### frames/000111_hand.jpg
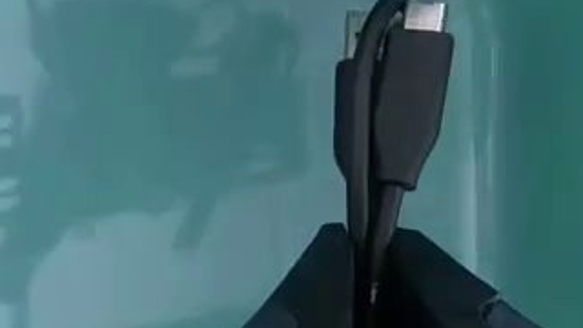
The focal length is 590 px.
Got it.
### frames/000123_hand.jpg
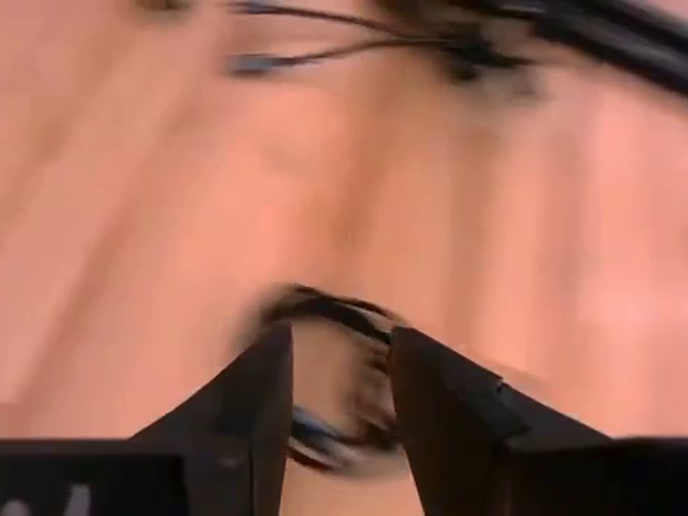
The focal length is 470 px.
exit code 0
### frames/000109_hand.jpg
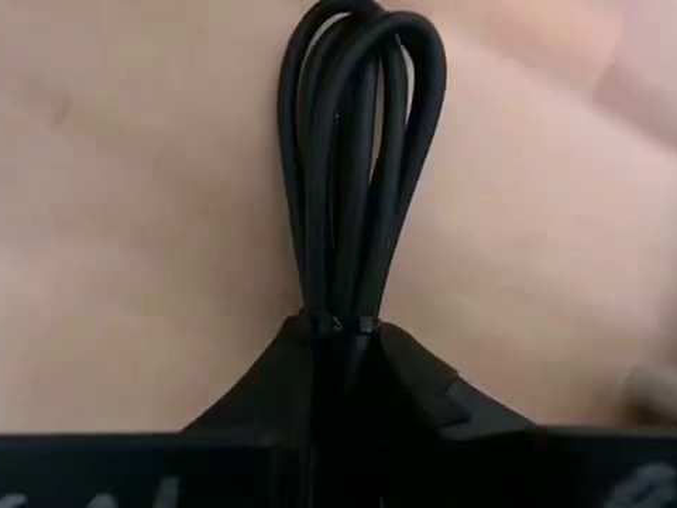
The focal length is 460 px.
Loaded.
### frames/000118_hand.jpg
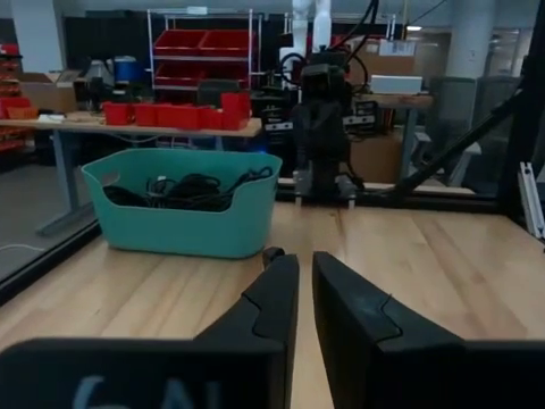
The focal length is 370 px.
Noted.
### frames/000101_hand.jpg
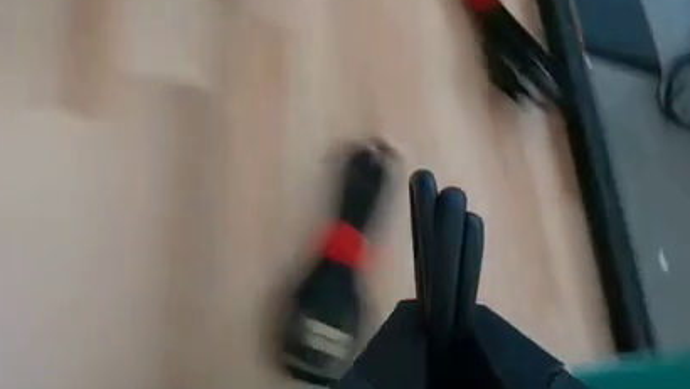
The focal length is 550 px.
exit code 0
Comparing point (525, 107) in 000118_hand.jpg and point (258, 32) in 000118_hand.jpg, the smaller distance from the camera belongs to point (525, 107) in 000118_hand.jpg.
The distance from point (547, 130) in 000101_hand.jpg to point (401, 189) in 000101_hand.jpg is 137 mm.
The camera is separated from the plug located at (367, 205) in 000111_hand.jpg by 85 mm.
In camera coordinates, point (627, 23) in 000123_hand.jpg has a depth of 421 mm.
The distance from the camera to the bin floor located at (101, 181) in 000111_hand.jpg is 153 mm.
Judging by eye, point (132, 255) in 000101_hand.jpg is 246 mm from the camera.
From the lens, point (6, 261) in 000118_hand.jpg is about 2252 mm away.
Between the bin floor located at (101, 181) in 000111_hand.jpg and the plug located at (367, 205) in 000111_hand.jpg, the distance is 90 mm.
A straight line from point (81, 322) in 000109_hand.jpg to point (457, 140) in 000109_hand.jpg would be 102 mm long.
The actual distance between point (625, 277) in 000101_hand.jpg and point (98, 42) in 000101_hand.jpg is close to 334 mm.
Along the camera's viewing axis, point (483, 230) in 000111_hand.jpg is 181 mm out.
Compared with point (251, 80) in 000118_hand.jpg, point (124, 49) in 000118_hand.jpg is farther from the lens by 747 mm.
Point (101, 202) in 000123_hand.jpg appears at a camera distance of 248 mm.
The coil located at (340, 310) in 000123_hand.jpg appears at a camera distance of 265 mm.
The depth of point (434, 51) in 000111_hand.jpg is 84 mm.
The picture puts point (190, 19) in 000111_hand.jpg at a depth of 150 mm.
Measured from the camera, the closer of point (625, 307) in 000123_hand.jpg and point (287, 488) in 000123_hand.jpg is point (287, 488) in 000123_hand.jpg.
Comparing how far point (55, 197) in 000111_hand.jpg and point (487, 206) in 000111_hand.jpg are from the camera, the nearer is point (55, 197) in 000111_hand.jpg.
